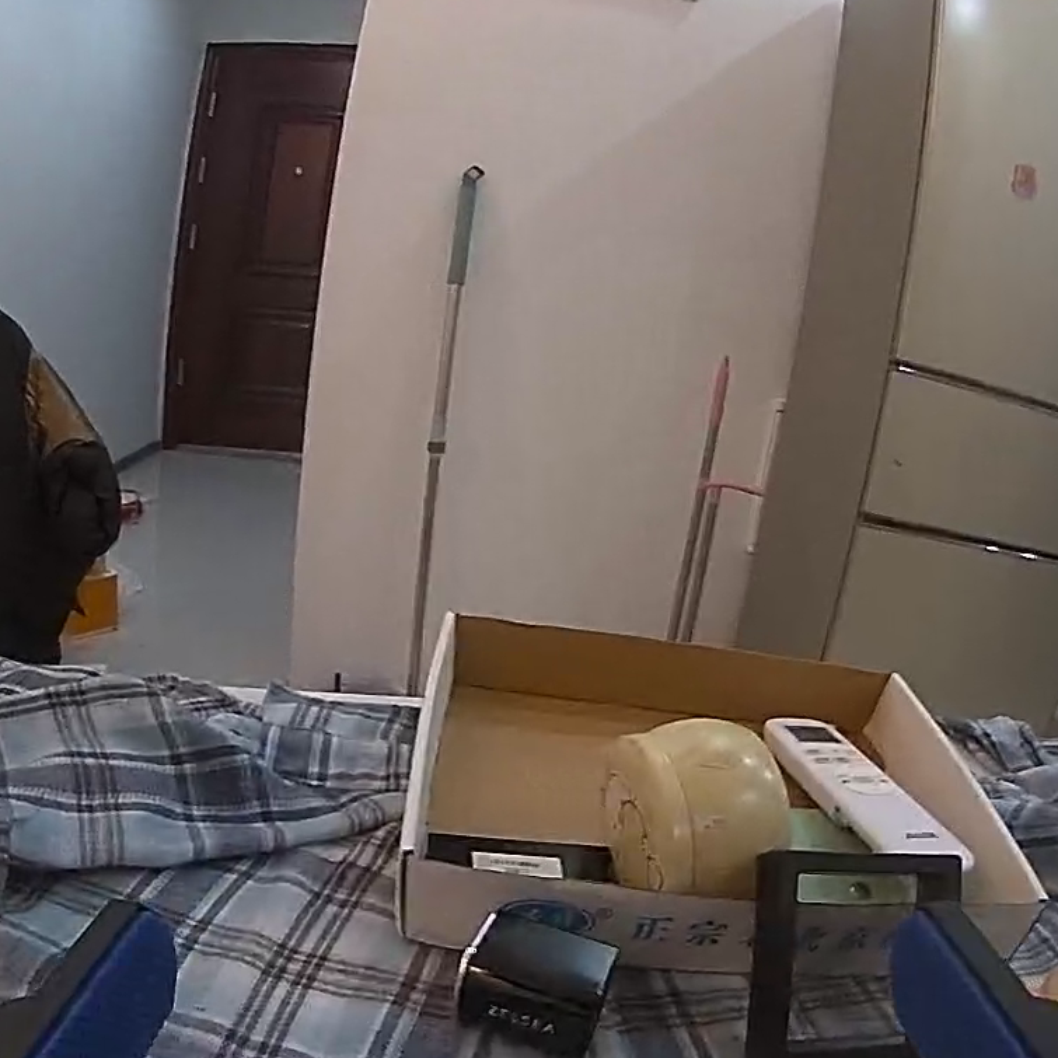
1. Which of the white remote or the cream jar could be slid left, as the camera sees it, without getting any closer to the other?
the cream jar
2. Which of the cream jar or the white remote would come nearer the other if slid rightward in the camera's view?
the cream jar
